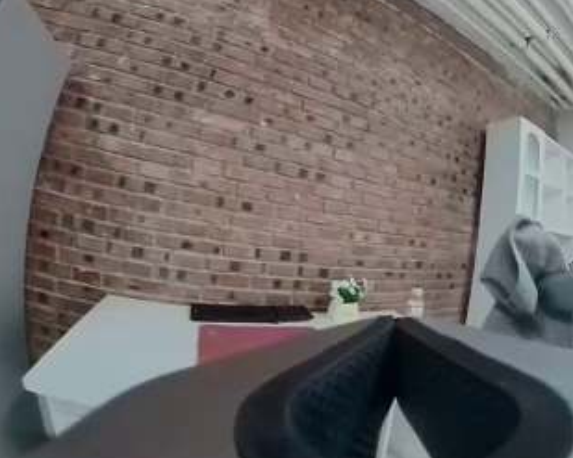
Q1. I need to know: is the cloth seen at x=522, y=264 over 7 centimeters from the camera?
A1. Yes.

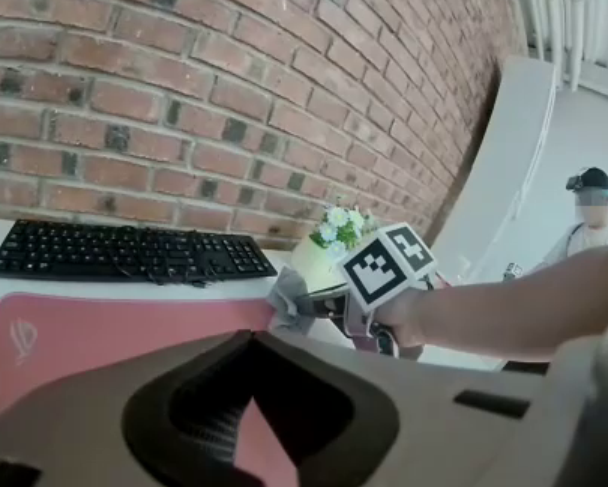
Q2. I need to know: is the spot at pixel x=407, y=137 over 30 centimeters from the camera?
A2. Yes.

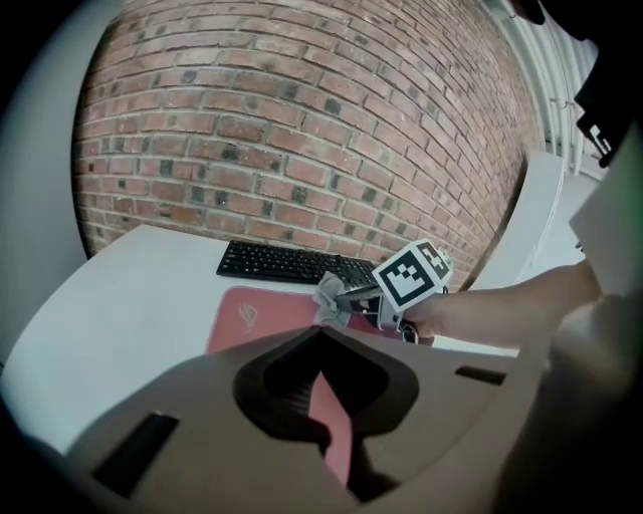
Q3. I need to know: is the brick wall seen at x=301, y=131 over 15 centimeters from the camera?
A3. Yes.

